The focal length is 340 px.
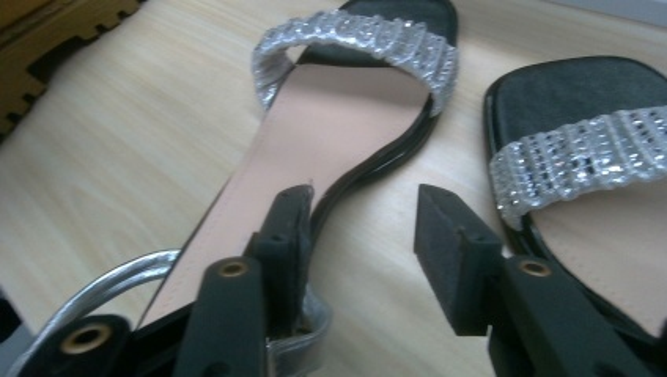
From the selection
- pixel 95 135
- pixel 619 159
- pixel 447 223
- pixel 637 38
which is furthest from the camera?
pixel 95 135

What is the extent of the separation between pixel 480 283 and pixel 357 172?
3.77 inches

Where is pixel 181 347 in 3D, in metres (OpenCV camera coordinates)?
(-0.022, 0.023, 0.050)

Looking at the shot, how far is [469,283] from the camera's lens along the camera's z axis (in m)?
0.07

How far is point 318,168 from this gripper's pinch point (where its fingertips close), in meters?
0.06

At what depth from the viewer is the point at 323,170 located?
16.4cm

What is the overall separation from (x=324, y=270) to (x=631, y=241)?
0.13m

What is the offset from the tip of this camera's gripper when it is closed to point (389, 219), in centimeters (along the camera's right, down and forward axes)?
(1.8, 0.6, 5.0)

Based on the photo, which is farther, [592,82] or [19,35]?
[19,35]

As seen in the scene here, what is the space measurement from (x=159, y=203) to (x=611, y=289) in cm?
21.9

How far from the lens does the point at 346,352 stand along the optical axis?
14.8 cm

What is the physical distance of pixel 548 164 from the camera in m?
0.12

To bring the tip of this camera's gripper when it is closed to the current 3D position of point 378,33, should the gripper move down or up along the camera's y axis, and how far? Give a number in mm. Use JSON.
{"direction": "up", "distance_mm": 78}

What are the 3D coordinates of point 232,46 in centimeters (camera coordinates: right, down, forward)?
(-6.5, -9.4, 22.2)

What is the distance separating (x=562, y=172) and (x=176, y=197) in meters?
0.19

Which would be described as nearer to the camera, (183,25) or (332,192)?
(332,192)

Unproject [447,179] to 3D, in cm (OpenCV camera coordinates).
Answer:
(5.5, -0.5, 16.3)

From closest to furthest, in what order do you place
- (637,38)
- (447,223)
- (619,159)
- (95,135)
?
1. (447,223)
2. (619,159)
3. (637,38)
4. (95,135)

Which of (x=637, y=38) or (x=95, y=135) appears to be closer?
(x=637, y=38)

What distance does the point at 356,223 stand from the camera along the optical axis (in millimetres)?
165

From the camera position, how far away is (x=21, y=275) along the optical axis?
0.669 feet

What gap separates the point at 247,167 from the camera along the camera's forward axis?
0.17m

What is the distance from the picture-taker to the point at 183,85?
222 millimetres

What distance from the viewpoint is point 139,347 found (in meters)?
0.06

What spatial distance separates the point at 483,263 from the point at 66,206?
24.4 centimetres

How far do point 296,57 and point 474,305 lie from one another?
176 millimetres

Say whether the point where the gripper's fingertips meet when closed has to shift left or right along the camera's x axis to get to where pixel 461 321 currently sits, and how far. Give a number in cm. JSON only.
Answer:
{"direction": "right", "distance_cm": 2.1}
